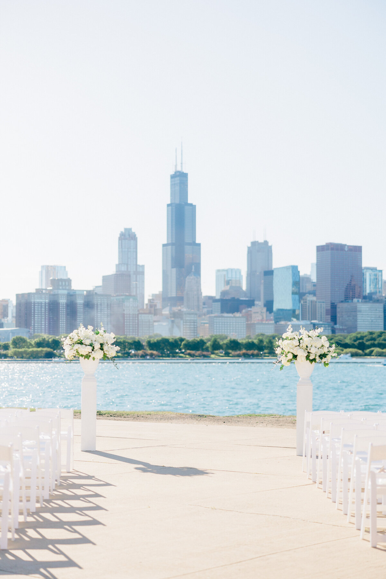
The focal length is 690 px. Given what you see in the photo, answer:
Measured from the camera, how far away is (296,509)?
313 inches

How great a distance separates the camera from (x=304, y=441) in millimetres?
10688

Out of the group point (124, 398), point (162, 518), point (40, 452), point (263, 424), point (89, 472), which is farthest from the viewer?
point (124, 398)

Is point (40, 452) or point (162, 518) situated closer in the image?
point (162, 518)

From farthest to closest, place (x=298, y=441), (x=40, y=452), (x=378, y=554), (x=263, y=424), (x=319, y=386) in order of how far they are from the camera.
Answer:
(x=319, y=386)
(x=263, y=424)
(x=298, y=441)
(x=40, y=452)
(x=378, y=554)

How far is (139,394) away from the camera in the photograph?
60.7 meters

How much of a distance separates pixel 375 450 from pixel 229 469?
169 inches

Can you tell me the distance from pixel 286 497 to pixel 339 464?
3.06 feet

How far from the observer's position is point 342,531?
6.96 meters

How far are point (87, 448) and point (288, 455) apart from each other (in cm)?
372

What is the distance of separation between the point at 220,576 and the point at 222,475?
15.1ft

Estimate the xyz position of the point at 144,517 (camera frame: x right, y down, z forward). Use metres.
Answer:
(-0.53, 2.49, 7.53)

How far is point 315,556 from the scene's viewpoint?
6.07m

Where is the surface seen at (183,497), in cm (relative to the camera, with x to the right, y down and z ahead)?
(-11, 259, 861)

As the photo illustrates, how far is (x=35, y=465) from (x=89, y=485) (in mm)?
1638

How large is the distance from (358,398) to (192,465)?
49218mm

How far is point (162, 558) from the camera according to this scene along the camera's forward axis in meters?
6.06

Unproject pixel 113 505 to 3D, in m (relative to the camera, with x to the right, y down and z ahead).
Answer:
(-0.94, 2.55, 8.13)

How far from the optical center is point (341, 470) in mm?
9523

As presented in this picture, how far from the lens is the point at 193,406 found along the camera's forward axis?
48.4m

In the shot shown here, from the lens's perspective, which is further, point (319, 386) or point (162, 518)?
point (319, 386)

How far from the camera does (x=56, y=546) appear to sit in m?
6.43

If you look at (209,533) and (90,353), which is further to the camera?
(90,353)
